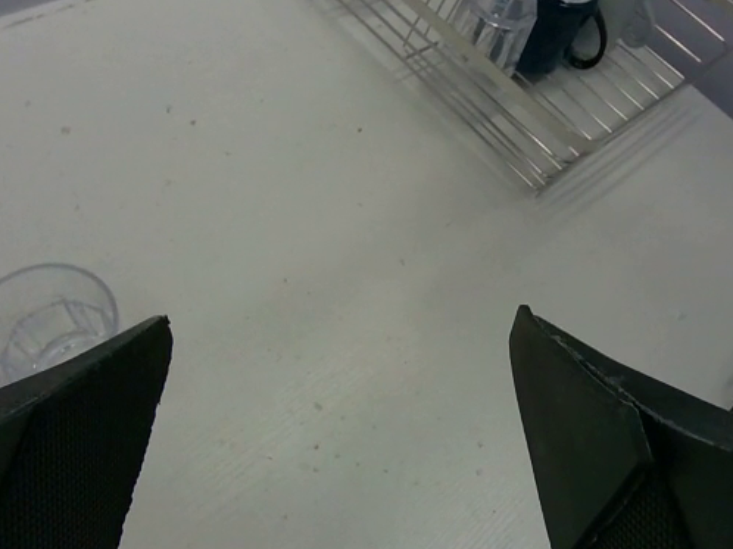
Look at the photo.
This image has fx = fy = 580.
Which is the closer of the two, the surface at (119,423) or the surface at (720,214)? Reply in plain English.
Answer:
the surface at (119,423)
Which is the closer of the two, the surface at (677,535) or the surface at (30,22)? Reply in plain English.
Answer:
the surface at (677,535)
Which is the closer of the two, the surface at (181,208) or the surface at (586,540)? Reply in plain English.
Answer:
the surface at (586,540)
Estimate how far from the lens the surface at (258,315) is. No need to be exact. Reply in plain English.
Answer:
That's 451 millimeters.
